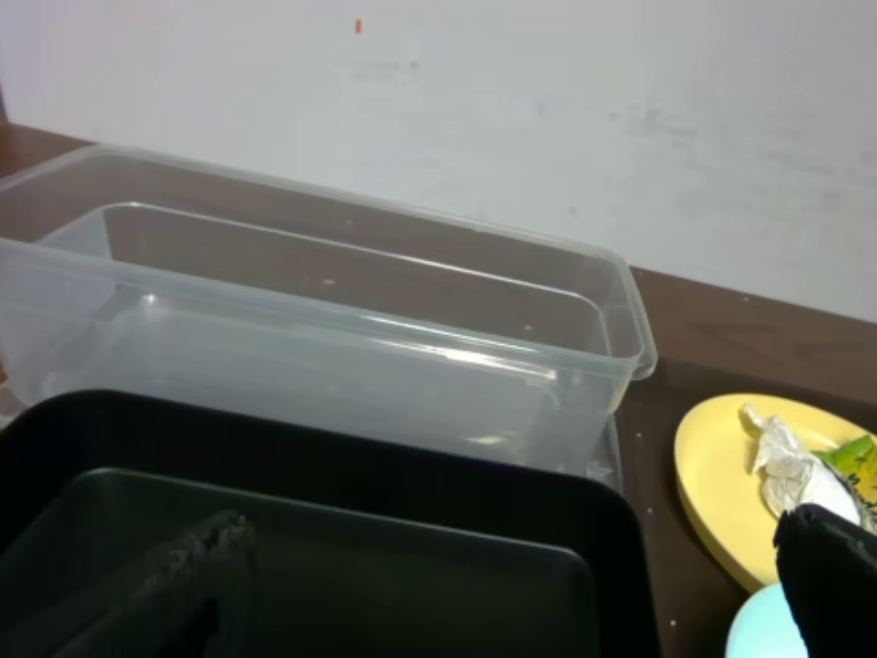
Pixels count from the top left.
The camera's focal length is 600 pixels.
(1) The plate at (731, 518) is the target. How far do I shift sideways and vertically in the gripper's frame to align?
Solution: 122 mm right, 169 mm down
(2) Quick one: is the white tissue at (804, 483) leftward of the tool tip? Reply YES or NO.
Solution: NO
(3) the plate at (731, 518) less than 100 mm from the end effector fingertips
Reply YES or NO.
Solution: NO
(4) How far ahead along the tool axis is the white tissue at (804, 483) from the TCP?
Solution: 187 mm
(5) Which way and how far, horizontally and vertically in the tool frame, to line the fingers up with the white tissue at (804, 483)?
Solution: 161 mm right, 148 mm down
